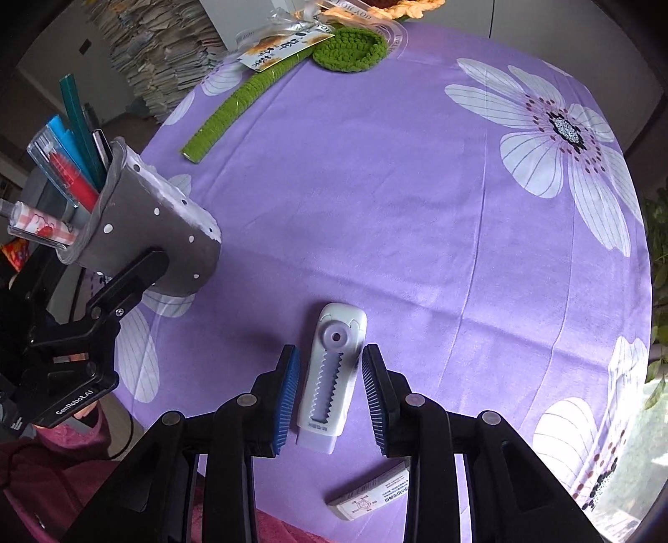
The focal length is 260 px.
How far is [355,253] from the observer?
14.6 centimetres

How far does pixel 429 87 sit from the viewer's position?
17.2 cm

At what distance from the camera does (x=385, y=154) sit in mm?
160

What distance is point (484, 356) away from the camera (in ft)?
0.389

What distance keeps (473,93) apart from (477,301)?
7.81 inches

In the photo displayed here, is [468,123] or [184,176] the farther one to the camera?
[184,176]

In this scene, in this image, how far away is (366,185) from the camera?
156 millimetres

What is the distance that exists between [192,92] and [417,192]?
1.141 feet

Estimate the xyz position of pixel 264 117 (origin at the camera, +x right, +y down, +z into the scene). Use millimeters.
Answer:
(-62, -154, 194)

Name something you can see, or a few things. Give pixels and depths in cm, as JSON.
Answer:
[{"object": "green stem", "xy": [234, 113], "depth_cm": 19.1}, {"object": "white correction-tape dispenser", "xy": [330, 376], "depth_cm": 11.9}, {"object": "small boxed eraser", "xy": [372, 497], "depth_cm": 10.2}, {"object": "holder", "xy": [155, 234], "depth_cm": 10.8}, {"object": "purple flowered tablecloth", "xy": [376, 188], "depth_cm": 15.4}]

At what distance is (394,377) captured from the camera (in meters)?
0.093

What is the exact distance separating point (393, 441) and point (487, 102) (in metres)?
0.262

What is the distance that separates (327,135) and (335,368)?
0.164 m

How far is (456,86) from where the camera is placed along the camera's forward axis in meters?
0.168

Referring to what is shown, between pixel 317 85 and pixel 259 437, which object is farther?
pixel 317 85

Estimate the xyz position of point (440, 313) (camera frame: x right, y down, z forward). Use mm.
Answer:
(58, 15, 129)

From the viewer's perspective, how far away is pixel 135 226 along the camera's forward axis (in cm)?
9.5

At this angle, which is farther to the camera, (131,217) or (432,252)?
(432,252)
